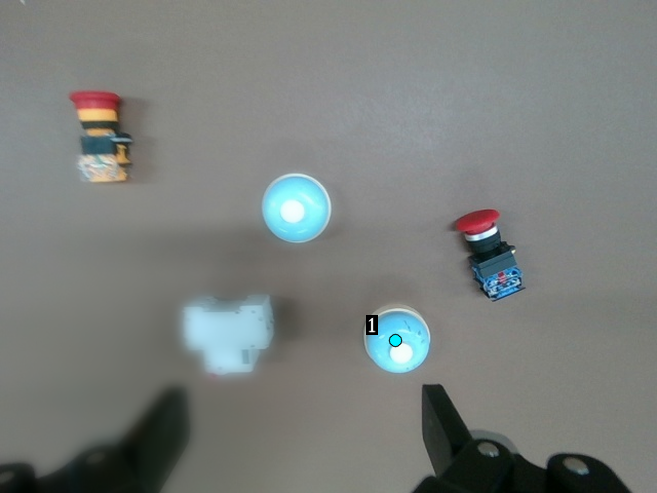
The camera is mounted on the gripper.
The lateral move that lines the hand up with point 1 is 2.8 in right.
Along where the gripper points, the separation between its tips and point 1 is 7.6 in.
